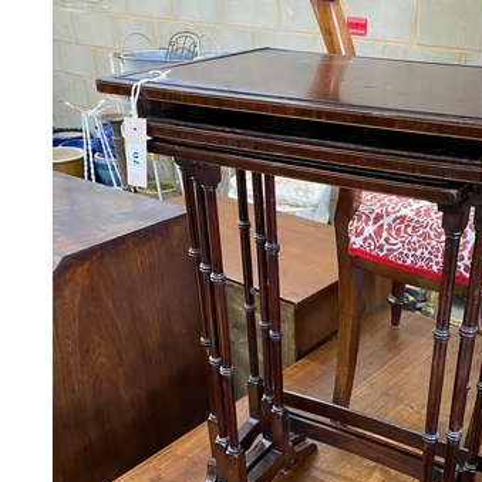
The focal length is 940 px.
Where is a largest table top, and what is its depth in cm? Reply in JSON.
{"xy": [366, 113], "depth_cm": 92.1}
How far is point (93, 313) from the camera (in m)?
1.387
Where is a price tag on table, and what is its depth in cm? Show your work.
Position in the image: (135, 151)
Edges: (134, 118), (138, 186)
Apparent size = sqrt((138 - 134)^2 + (186 - 118)^2) = 68 px
True size: about 7.6 cm
Depth = focal length * true size / apparent size = 940 * 7.6 / 68 = 105.1 cm
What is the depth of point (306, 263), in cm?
185.3
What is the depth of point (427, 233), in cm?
136.8
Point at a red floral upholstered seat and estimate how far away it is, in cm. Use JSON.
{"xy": [425, 236], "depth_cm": 136.9}
